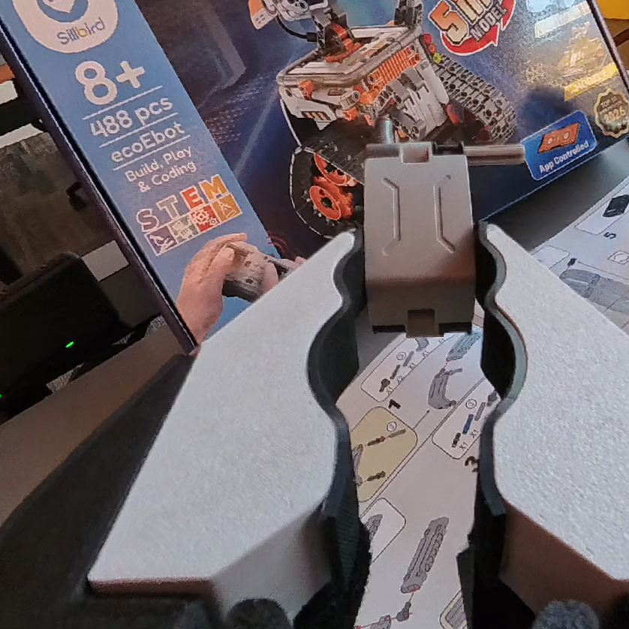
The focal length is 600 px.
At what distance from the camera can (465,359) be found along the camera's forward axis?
0.284 m

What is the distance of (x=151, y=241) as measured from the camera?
324 mm

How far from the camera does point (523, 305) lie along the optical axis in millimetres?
100

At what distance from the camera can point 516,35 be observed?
1.131 feet

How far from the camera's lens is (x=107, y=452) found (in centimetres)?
8.5

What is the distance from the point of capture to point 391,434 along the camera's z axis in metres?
0.277

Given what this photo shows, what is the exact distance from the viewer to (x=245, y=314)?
4.24 inches

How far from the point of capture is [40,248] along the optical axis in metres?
2.624

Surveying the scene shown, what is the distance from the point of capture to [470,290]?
12.7 centimetres
